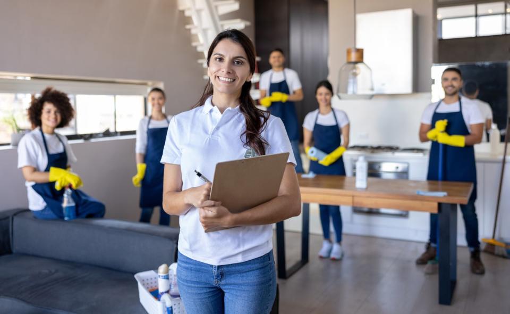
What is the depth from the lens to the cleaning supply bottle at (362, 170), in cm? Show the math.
Edges: (361, 155), (361, 188)
Actual size across the line of sight ~ 23.3 cm
Size in pixels = 188 - 155 = 33 px
Focal length ~ 510 px
Distance = focal length * actual size / size in pixels = 510 * 23.3 / 33 = 360.1 cm
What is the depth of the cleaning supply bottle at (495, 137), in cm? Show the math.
Edges: (493, 123), (496, 155)
Actual size across the line of sight ~ 31.7 cm
Size in pixels = sqrt((496 - 493)**2 + (155 - 123)**2) = 32 px
Distance = focal length * actual size / size in pixels = 510 * 31.7 / 32 = 505.2 cm
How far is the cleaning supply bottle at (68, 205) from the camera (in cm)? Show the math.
Edges: (66, 187), (70, 219)
Actual size across the line of sight ~ 21.4 cm
Size in pixels = sqrt((70 - 66)**2 + (219 - 187)**2) = 32 px
Distance = focal length * actual size / size in pixels = 510 * 21.4 / 32 = 341.1 cm
